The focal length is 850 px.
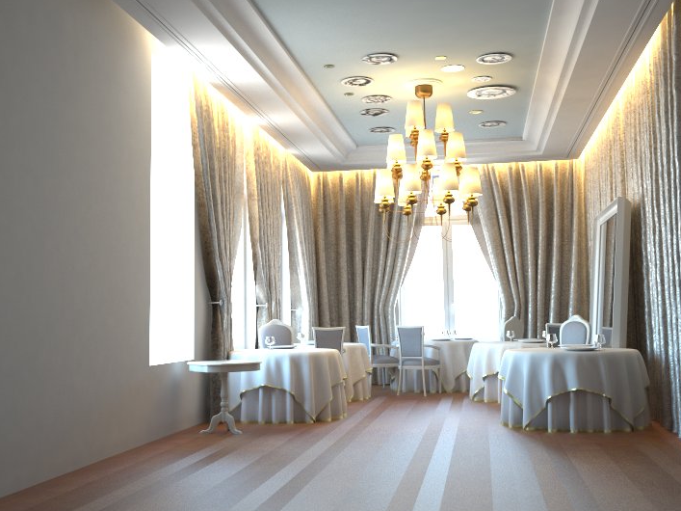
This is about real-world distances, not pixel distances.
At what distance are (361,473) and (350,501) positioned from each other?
1042 mm

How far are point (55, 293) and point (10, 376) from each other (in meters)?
0.89

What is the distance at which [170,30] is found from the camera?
8303 mm

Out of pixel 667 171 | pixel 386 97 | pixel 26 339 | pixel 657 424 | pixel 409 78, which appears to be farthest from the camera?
pixel 386 97

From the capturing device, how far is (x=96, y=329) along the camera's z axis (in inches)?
295

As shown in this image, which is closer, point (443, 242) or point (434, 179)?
point (434, 179)

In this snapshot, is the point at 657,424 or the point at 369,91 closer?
the point at 657,424

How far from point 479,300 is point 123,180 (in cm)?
1569

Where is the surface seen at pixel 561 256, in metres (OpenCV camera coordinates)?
(3.99, 0.02, 15.66)

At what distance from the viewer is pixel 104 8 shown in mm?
7798

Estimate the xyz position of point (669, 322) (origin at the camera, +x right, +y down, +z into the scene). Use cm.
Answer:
(344, 70, 911)

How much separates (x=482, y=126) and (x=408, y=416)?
5.43 meters

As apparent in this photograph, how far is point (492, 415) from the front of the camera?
10822mm

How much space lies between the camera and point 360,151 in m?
15.6

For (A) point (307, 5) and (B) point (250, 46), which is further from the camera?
(B) point (250, 46)

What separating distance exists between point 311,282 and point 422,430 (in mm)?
6725

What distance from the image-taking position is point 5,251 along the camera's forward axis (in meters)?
6.05

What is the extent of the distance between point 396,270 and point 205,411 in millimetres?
6383

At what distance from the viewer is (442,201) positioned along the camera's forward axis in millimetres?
11676

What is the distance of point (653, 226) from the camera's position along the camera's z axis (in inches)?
383

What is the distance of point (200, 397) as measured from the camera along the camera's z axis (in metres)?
10.3

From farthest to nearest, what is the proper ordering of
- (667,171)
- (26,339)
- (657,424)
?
(657,424)
(667,171)
(26,339)

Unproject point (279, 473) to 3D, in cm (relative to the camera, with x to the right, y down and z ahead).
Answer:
(-48, 172, 681)
